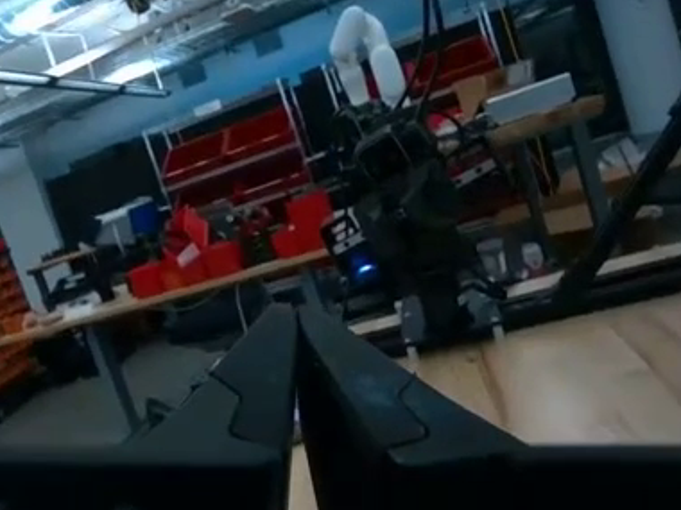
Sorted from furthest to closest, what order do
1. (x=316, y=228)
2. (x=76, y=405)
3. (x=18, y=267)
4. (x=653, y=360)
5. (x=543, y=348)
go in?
(x=18, y=267), (x=76, y=405), (x=316, y=228), (x=543, y=348), (x=653, y=360)

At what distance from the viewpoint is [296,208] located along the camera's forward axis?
2.476 m

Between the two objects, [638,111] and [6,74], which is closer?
[6,74]

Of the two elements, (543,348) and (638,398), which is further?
(543,348)

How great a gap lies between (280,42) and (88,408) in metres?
3.505

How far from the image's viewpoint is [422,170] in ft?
1.806

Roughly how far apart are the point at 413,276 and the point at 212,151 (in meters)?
3.958

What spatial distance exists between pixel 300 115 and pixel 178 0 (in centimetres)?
166.9

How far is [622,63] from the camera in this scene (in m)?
4.951

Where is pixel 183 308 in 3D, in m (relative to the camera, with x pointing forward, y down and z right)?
(3.556, 0.338, -0.988)

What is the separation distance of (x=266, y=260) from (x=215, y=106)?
3062 millimetres

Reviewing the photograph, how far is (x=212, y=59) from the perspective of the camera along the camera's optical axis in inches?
202.84

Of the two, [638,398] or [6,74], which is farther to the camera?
[6,74]

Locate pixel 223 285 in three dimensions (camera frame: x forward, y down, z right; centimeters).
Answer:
(251.2, 13.4, -52.0)

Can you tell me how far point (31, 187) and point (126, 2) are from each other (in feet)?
6.103

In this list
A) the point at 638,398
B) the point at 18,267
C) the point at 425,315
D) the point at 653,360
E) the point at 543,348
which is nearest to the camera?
the point at 638,398

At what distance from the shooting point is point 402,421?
2.61 inches

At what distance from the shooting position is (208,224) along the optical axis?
2625 mm

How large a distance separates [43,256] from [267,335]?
536.0 cm

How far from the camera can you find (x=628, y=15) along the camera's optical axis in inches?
192.94

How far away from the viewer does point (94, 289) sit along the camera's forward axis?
319.1 centimetres

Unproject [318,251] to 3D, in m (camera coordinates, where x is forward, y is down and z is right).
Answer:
(2.442, -0.016, -0.102)

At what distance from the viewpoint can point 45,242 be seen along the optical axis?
493.1 centimetres
